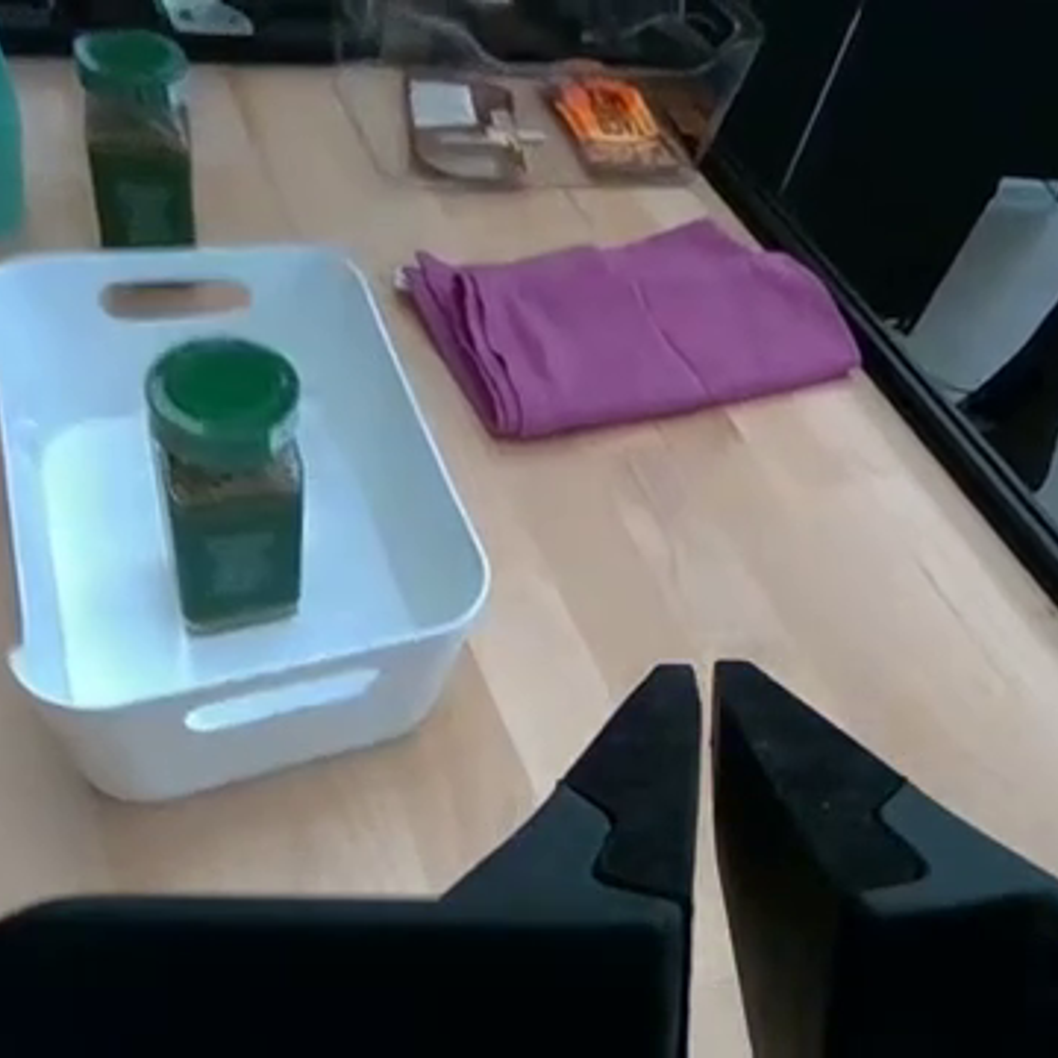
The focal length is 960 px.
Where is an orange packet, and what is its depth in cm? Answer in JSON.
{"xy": [606, 110], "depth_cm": 58.2}
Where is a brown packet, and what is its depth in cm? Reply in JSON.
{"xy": [451, 110], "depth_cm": 56.2}
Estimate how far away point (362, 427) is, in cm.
40.2
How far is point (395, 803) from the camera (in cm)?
33.8
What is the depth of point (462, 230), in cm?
56.5
